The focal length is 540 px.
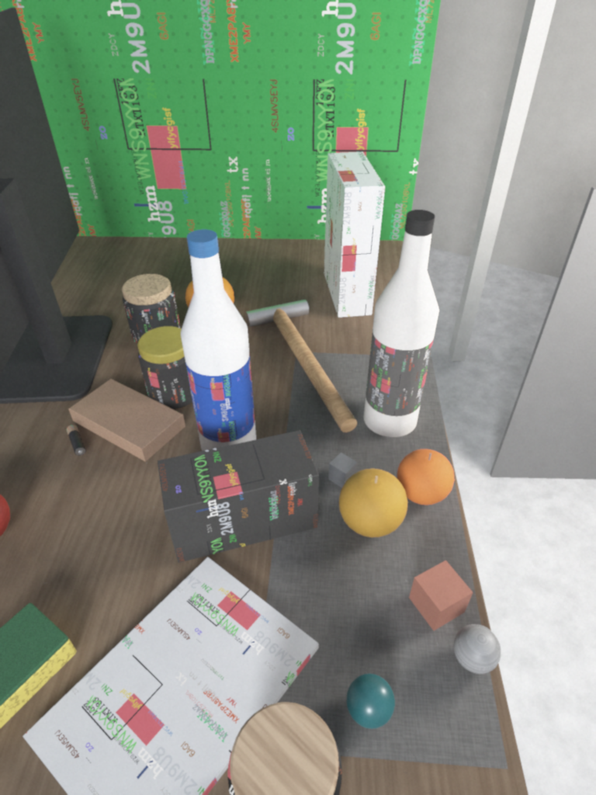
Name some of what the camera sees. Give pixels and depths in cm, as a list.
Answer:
- jar (149, 304): 85.5 cm
- box (239, 494): 56.2 cm

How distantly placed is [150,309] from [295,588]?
493 millimetres

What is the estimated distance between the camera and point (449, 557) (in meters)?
0.61

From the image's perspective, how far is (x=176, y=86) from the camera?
101.6 cm

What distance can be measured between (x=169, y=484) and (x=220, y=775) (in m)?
0.26

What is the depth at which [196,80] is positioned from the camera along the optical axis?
39.68 inches

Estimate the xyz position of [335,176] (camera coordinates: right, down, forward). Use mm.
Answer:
(61, -360, 887)

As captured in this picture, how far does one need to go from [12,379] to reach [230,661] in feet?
1.85

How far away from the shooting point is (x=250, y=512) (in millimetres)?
586

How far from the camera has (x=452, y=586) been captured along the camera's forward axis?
54.3 cm

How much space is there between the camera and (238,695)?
49.7 cm

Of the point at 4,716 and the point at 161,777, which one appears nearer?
the point at 161,777

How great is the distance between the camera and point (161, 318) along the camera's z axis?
87.5cm

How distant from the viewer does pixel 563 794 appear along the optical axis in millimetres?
1116

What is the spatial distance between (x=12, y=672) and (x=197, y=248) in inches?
16.91

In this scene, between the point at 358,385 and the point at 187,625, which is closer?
the point at 187,625

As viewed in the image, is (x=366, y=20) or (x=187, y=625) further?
(x=366, y=20)

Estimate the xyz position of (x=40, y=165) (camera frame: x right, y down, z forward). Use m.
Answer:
(-0.414, -0.372, 0.875)
